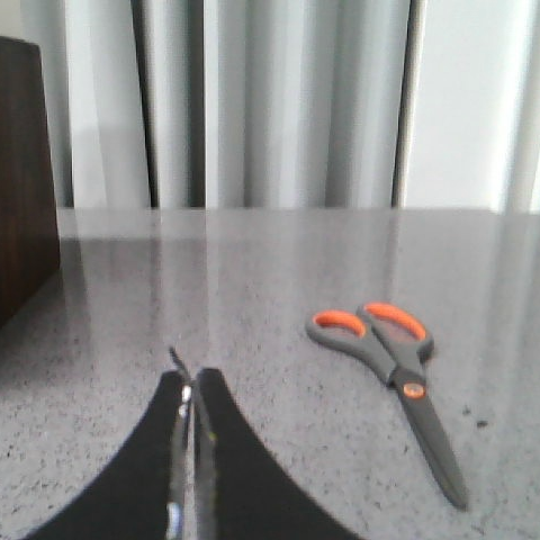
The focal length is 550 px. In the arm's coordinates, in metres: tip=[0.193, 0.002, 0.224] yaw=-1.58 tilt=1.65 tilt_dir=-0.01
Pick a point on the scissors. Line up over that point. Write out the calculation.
Scissors: at (392, 357)
Where the gripper would land: below the picture
Offset right in the picture: about 0.116 m
Offset up in the picture: about 0.207 m
Picture right, in the arm's axes = (cos(yaw), sin(yaw)) = (cos(-1.58), sin(-1.58)) = (-0.009, -1.000)
Picture up, in the arm's axes = (-sin(yaw), cos(yaw)) = (1.000, -0.009)
Move = offset right * picture right + offset up * picture up = 0.116 * (-0.009, -1.000) + 0.207 * (1.000, -0.009) = (0.206, -0.118) m
Target = tip + move = (0.193, 0.002) + (0.206, -0.118) = (0.399, -0.116) m
Distance to move = sqrt(0.206^2 + (-0.118)^2) = 0.237 m
Lined up to begin with (within 0.02 m)? 0.237 >= 0.02, so no
